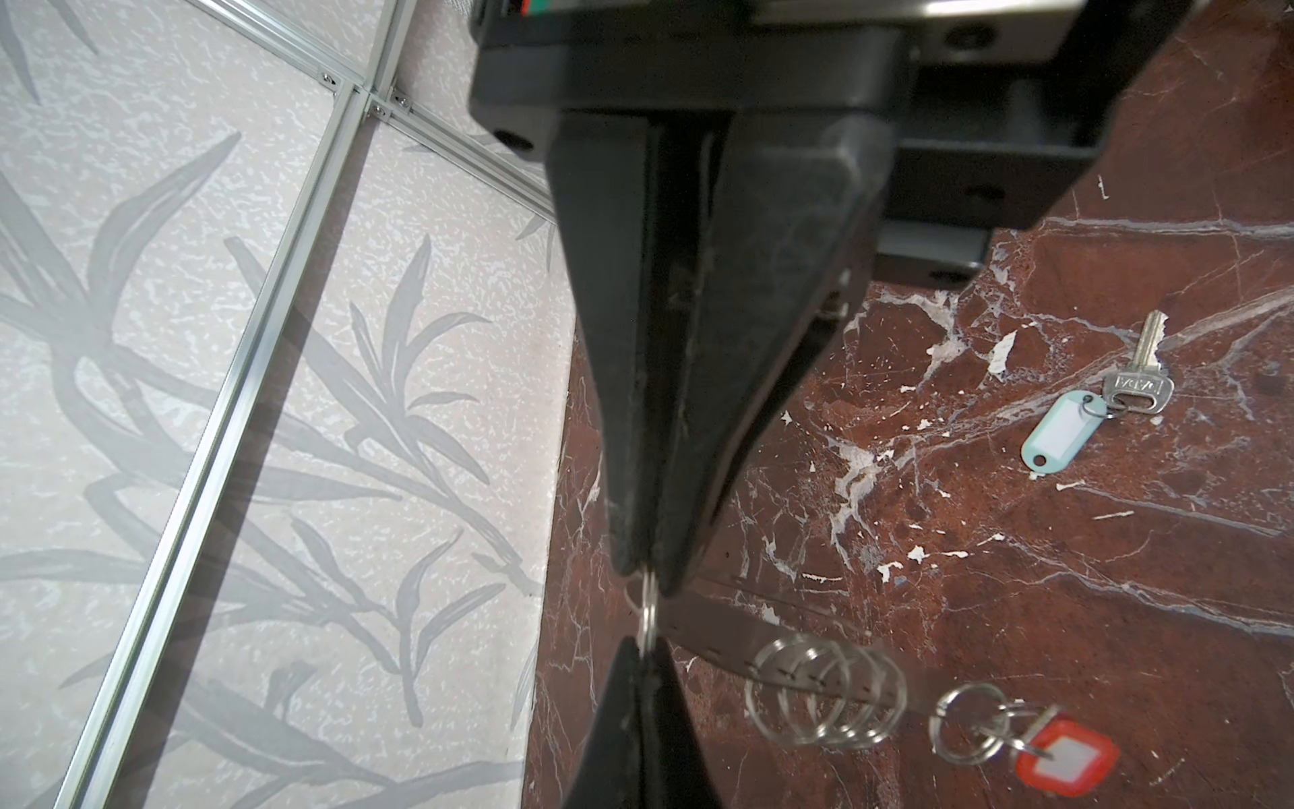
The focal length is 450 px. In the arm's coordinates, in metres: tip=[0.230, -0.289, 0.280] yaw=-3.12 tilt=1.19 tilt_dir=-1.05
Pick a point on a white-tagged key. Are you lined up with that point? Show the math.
White-tagged key: at (1070, 421)
Going straight down, the gripper lands at: (1019, 658)
Error right in the picture ≈ 0.062 m
Error up in the picture ≈ 0.111 m
Picture right, in the arm's axes = (cos(yaw), sin(yaw)) = (cos(-3.12), sin(-3.12)) = (-1.000, -0.022)
Picture up, in the arm's axes = (-sin(yaw), cos(yaw)) = (0.022, -1.000)
Move = error right × picture right + error up × picture up = 0.062 × (-1.000, -0.022) + 0.111 × (0.022, -1.000) = (-0.060, -0.112) m
New position = tip + move = (0.230, -0.289) + (-0.060, -0.112) = (0.170, -0.401) m
Length of the move = √((-0.060)² + (-0.112)²) = 0.127 m
Lined up (within 0.02 m)? 0.127 ≥ 0.02, so no
